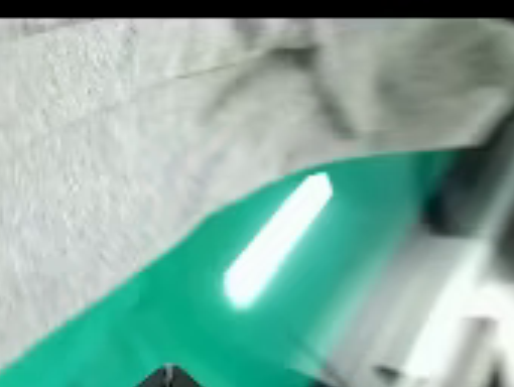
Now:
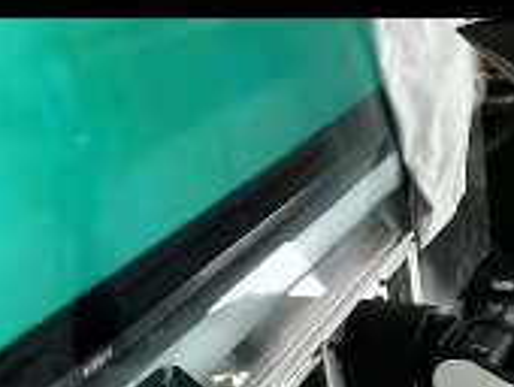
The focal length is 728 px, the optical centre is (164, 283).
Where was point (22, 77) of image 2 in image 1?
[103, 379]
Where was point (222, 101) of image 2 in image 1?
[304, 281]
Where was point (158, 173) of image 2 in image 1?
out of view
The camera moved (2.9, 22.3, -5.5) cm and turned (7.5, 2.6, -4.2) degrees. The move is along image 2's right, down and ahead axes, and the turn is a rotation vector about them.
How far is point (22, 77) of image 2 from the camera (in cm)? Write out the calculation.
Same point in image 1: (103, 379)
Lens distortion: small
With the camera's turn undone = (103, 379) rotated by (-7.5, -2.6, 4.2) degrees = (57, 473)
Parallax in y = 473 - 77 = 396 px
Pixels from centre = 473 - 283 = 190 px
Depth = (focal length · move down - pixels from centre · move ahead) / parallax = (728 · 22.3 - 190 · (-5.5)) / 396 = (16234.4 - (-1045)) / 396 = 17279.4 / 396 = 43.6 cm
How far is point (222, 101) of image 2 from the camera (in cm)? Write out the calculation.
Same point in image 1: (304, 281)
Lens distortion: small
With the camera's turn undone = (304, 281) rotated by (-7.5, -2.6, 4.2) degrees = (267, 386)
Parallax in y = 386 - 101 = 285 px
Pixels from centre = 386 - 283 = 103 px
Depth = (focal length · move down - pixels from centre · move ahead) / parallax = (728 · 22.3 - 103 · (-5.5)) / 285 = (16234.4 - (-566.5)) / 285 = 16800.9 / 285 = 59.0 cm
